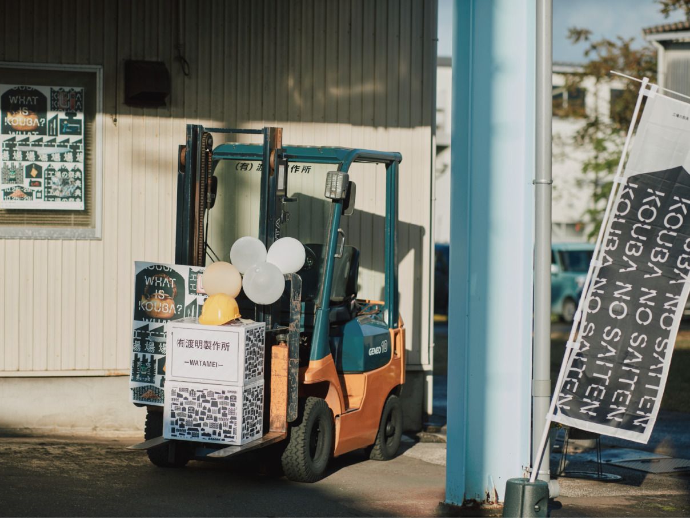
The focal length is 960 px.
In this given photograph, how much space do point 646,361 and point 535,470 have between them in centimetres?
106

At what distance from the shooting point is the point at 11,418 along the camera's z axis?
9.43m

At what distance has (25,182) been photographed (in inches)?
377

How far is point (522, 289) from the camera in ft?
23.1

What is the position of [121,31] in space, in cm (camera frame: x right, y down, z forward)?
(-227, -231, 972)

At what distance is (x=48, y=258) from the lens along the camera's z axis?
959cm

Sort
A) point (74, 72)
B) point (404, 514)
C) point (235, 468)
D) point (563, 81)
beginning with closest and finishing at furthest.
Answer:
point (404, 514) → point (235, 468) → point (74, 72) → point (563, 81)

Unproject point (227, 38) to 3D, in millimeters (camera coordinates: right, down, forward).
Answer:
(-1240, -2316, 10067)

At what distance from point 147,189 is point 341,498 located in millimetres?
4114

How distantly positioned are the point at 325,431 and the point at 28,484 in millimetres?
2342

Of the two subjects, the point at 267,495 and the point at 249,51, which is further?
the point at 249,51

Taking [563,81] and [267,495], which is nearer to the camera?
[267,495]

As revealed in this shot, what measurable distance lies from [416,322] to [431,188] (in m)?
1.49

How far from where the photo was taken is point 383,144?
34.3 ft

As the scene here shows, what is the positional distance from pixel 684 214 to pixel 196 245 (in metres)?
3.77

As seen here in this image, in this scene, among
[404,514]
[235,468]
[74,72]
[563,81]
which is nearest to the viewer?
[404,514]

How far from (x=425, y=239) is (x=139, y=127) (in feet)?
10.8

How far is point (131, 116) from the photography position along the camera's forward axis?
977 cm

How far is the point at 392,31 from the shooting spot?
1049 cm

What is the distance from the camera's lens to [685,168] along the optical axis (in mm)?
6455

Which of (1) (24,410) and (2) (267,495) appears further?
(1) (24,410)

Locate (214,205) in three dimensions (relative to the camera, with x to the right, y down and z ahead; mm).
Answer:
(-1123, -460, 8240)

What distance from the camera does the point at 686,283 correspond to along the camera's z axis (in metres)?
6.44
